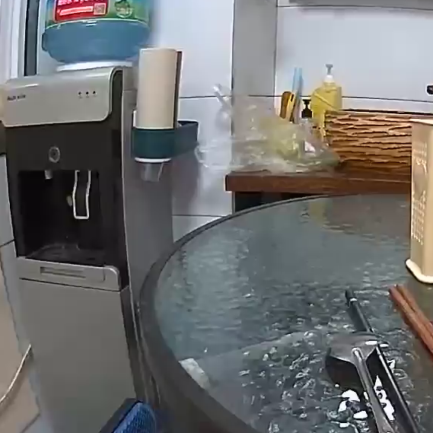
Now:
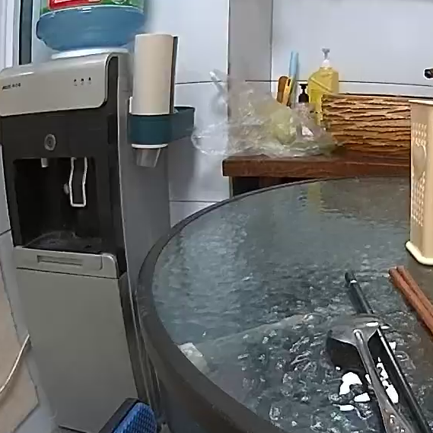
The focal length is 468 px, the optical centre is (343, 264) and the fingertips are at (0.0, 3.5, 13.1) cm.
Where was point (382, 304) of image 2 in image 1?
[381, 322]
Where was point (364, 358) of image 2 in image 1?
[363, 376]
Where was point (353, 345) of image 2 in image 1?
[352, 363]
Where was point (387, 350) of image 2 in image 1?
[386, 368]
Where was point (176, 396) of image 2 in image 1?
[177, 410]
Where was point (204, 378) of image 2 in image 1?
[204, 393]
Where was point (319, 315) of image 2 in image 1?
[319, 332]
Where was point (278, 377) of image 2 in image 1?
[278, 394]
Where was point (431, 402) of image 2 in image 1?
[428, 420]
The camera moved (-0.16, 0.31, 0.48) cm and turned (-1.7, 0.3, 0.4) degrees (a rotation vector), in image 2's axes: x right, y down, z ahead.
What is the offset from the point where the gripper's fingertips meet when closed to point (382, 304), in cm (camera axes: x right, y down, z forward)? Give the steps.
In image 1: (381, 322)
Lens distortion: small
Without the rotation = (381, 322) rotated by (1.7, -0.3, -0.4) degrees = (379, 308)
Disparity in y = 308 − 304 = 4 px, too small to triangulate
Estimated depth ≈ 37.3 cm
Right of the camera = (x − centre x) × depth ÷ focal length = (382 − 343) × 37.3 ÷ 468 = 3.1 cm
Down from the camera = (y − centre y) × depth ÷ focal length = (304 − 264) × 37.3 ÷ 468 = 3.2 cm
Offset = (right, down, depth) − fingertips = (3.1, 3.2, 37.3) − (0.0, 3.5, 13.1) = (3.1, -0.3, 24.2) cm
Between the fingers? no
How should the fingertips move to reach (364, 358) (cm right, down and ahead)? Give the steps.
In image 1: (363, 376)
Lens distortion: small
Without the rotation = (363, 376) rotated by (1.7, -0.3, -0.4) degrees = (361, 361)
Disparity in x = 361 − 364 = -3 px, too small to triangulate
Estimated depth ≈ 28.2 cm
Right of the camera = (x − centre x) × depth ÷ focal length = (364 − 343) × 28.2 ÷ 468 = 1.3 cm
Down from the camera = (y − centre y) × depth ÷ focal length = (358 − 264) × 28.2 ÷ 468 = 5.7 cm
Offset = (right, down, depth) − fingertips = (1.3, 5.7, 28.2) − (0.0, 3.5, 13.1) = (1.3, 2.2, 15.1) cm
Between the fingers? no
